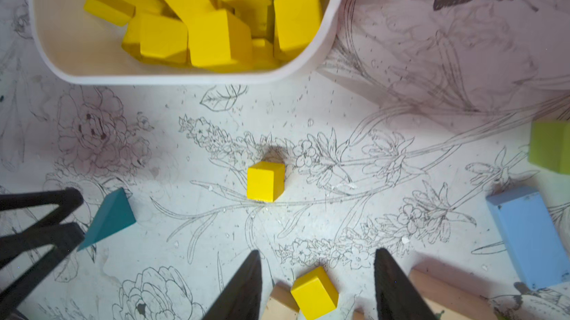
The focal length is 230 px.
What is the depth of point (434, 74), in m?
0.177
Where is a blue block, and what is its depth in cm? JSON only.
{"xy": [517, 208], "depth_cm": 15.8}
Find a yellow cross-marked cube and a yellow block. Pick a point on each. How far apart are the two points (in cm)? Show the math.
Yellow cross-marked cube: at (315, 293), depth ≈ 19.7 cm
Yellow block: at (108, 8), depth ≈ 20.0 cm
Difference in the image plane ≈ 29.1 cm
Depth difference = 20.0 - 19.7 = 0.3 cm
Distance = √(difference in the image plane² + depth difference²) = √(29.1² + 0.3²) = 29.1 cm
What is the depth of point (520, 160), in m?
0.168
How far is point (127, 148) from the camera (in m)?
0.253
